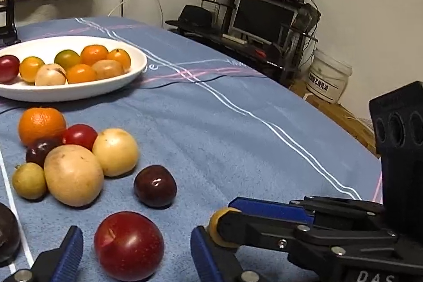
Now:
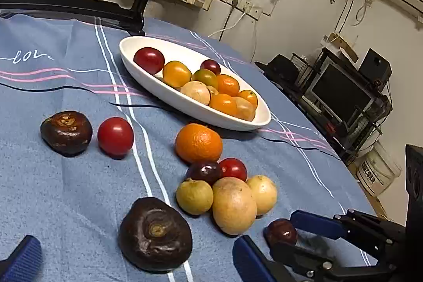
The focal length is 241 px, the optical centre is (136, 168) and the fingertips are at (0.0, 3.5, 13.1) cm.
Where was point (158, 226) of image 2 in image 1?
out of view
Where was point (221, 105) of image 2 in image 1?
[75, 77]
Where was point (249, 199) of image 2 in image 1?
[78, 161]
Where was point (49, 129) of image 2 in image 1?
out of view
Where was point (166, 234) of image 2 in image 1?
out of view
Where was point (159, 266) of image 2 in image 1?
out of view
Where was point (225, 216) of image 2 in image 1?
[56, 189]
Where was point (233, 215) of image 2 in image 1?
[61, 185]
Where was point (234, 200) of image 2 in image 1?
[58, 170]
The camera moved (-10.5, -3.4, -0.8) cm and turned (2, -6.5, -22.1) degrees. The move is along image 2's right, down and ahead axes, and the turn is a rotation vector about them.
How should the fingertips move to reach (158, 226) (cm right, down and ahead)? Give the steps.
Same point in image 1: out of view, so can't triangulate
Depth ~ 14.2 cm
Right of the camera = (x - centre x) * depth / focal length = (158 - 136) * 14.2 / 241 = 1.3 cm
Down from the camera = (y - centre y) * depth / focal length = (226 - 168) * 14.2 / 241 = 3.4 cm
From the fingertips = (right, down, depth) - fingertips = (1.3, 3.4, 14.2) - (0.0, 3.5, 13.1) = (1.3, -0.1, 1.1) cm
Is that point where the fingertips would close? maybe
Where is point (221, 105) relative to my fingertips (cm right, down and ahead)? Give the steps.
Same point in image 1: (75, 77)
Lens distortion: too large to triangulate
Depth ~ 28.1 cm
Right of the camera ~ 10.7 cm
Down from the camera ~ -7.9 cm
From the fingertips = (right, down, depth) - fingertips = (10.7, -7.9, 28.1) - (0.0, 3.5, 13.1) = (10.7, -11.4, 15.0) cm
Is that point where the fingertips would close? no
